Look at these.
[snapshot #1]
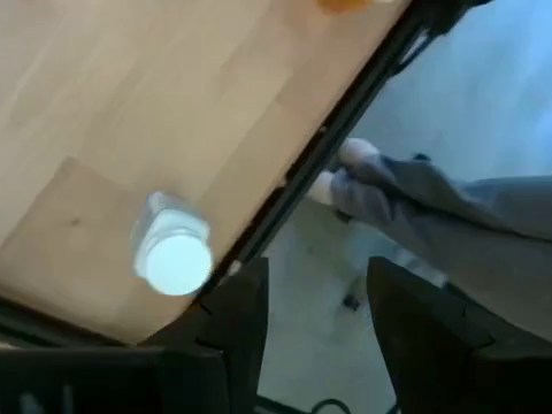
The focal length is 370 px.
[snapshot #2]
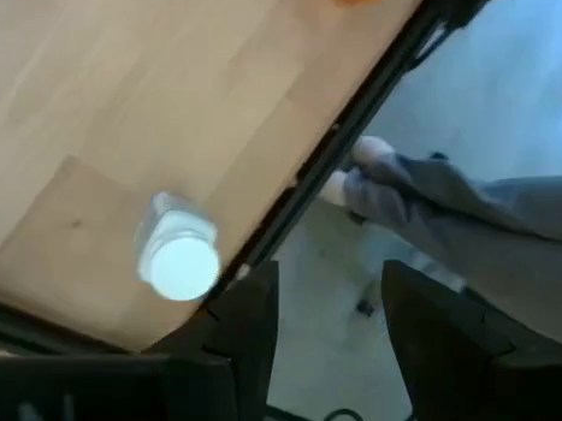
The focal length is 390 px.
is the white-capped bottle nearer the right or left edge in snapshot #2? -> Left
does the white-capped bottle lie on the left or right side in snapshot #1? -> Left
